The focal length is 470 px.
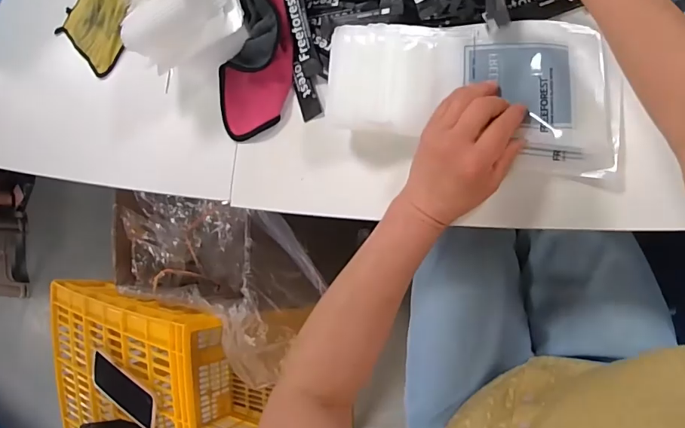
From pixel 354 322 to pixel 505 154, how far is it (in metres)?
0.187

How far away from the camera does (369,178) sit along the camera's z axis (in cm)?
46.8

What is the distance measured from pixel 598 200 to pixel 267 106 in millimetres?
357

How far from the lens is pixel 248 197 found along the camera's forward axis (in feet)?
1.711

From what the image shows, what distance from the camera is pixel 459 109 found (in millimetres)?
367

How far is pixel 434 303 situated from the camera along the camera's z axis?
0.530 m

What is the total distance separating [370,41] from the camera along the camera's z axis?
0.419m

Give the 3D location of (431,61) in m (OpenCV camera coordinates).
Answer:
(0.081, -0.142, 0.411)

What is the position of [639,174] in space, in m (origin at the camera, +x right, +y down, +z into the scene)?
(0.269, -0.030, 0.360)

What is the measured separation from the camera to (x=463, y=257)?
0.499m

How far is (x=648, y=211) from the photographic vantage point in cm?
36.4

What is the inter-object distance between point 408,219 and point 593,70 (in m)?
0.217

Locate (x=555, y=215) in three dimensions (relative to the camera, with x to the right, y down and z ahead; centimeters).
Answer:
(18.9, 0.4, 38.5)

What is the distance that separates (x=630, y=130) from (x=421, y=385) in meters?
0.379

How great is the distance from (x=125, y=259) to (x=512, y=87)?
2.388 feet

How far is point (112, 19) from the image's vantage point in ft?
2.173

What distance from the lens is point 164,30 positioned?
0.462 meters
